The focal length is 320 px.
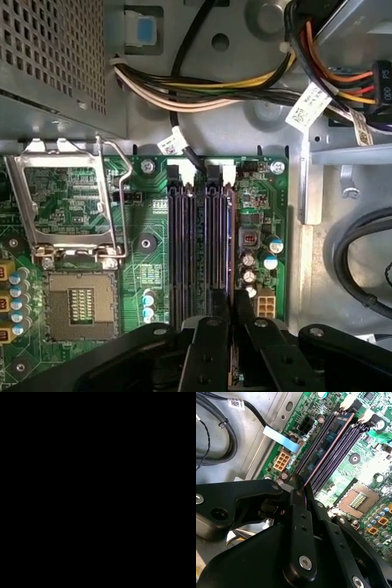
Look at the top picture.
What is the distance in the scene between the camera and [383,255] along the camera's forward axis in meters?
0.197

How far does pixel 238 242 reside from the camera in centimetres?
17.8

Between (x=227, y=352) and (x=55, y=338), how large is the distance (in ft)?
0.451

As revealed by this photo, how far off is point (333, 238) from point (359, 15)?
128 mm

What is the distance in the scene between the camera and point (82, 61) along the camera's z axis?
119 mm

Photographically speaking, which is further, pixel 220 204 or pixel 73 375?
pixel 220 204

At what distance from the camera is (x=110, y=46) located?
0.154 meters

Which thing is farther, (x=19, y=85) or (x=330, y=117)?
(x=330, y=117)

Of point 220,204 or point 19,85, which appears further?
point 220,204

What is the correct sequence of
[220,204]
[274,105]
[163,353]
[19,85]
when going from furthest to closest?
[274,105]
[220,204]
[163,353]
[19,85]

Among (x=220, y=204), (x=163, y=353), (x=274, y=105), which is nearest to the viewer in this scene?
(x=163, y=353)

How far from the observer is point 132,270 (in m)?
0.185

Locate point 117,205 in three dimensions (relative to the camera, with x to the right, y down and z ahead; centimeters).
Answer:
(-4.3, 0.5, 17.9)

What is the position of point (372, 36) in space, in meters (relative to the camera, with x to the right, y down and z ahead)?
(0.070, -0.064, 0.126)

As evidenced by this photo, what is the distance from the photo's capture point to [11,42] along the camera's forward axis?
0.074m

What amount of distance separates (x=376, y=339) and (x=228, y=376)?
15.1 centimetres

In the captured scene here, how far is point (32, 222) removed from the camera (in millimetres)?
174

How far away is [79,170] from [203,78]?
8.6 cm

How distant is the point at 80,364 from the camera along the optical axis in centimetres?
8.4

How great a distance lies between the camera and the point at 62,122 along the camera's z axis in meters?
0.110

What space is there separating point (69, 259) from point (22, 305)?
0.121ft

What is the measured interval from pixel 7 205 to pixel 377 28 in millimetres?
197

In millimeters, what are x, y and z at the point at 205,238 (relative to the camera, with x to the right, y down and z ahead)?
(5, 22, 169)
